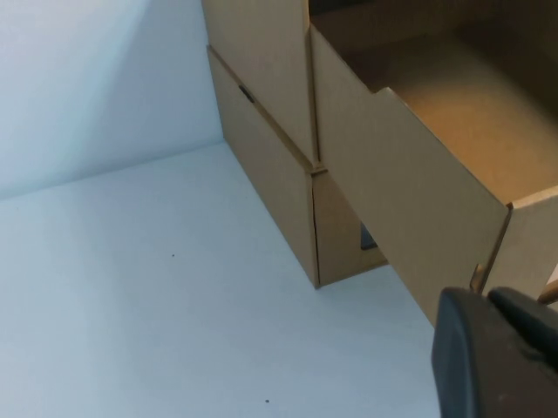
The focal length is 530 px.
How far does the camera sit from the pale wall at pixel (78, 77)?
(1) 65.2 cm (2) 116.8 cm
1
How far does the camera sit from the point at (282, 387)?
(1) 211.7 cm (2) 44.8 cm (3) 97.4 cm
2
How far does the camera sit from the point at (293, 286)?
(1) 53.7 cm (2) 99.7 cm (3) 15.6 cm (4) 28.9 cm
1
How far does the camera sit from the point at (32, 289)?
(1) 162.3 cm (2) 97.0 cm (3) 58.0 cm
3
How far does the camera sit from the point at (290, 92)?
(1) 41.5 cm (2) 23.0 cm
1
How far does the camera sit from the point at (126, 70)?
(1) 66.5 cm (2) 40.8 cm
1
